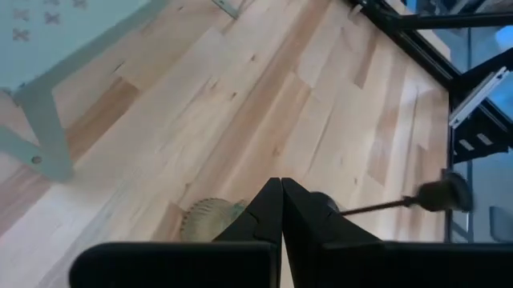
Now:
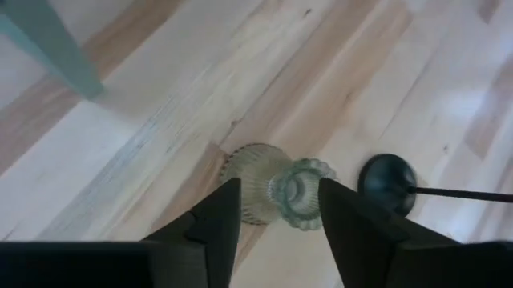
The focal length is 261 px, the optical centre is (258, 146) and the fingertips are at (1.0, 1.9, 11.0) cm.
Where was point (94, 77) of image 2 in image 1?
[68, 163]
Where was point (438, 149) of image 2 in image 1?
[350, 182]
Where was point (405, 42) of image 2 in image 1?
[309, 107]
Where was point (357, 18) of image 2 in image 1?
[271, 95]
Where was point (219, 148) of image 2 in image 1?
[177, 207]
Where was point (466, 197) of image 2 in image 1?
[376, 209]
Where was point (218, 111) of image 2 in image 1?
[173, 177]
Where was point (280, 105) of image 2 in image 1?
[222, 166]
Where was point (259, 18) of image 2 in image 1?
[197, 103]
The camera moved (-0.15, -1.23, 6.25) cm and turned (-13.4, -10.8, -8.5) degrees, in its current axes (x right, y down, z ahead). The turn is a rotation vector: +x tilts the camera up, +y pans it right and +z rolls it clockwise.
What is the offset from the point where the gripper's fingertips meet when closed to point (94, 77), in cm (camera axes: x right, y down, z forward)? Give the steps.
Match in image 1: (68, 163)
Lens distortion: small
With the camera's turn undone = (68, 163) rotated by (13.4, 10.8, 8.5) degrees = (136, 80)
Shift in x = 136 - 94 = 42 px
Pixels from centre = 136 - 258 = -122 px
Depth = (focal length * move right - pixels from centre * move ahead) / shift = (261 * (-0.15) - (-122) * 6.25) / 42 = (-39.15 - (-762.5)) / 42 = 723.35 / 42 = 17.2 cm
Right of the camera = (x - centre x) * depth / focal length = (94 - 258) * 17.2 / 261 = -10.8 cm
Down from the camera = (y - centre y) * depth / focal length = (77 - 146) * 17.2 / 261 = -4.5 cm
From the fingertips = (right, down, depth) - fingertips = (-10.8, -4.5, 17.2) - (1.0, 1.9, 11.0) = (-11.8, -6.4, 6.2) cm
Between the fingers? no
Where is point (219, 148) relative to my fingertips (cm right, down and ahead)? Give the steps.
Match in image 1: (177, 207)
Lens distortion: small
With the camera's turn undone = (177, 207) rotated by (13.4, 10.8, 8.5) degrees = (227, 136)
Shift in y = 136 - 148 = -12 px
Pixels from centre = 136 - 146 = -10 px
Depth = (focal length * move down - pixels from centre * move ahead) / shift = (261 * (-1.23) - (-10) * 6.25) / (-12) = (-321.03 - (-62.5)) / (-12) = -258.53 / (-12) = 21.5 cm
Right of the camera = (x - centre x) * depth / focal length = (219 - 258) * 21.5 / 261 = -3.2 cm
Down from the camera = (y - centre y) * depth / focal length = (148 - 146) * 21.5 / 261 = 0.2 cm
From the fingertips = (right, down, depth) - fingertips = (-3.2, 0.2, 21.5) - (1.0, 1.9, 11.0) = (-4.2, -1.7, 10.5) cm
Between the fingers? no
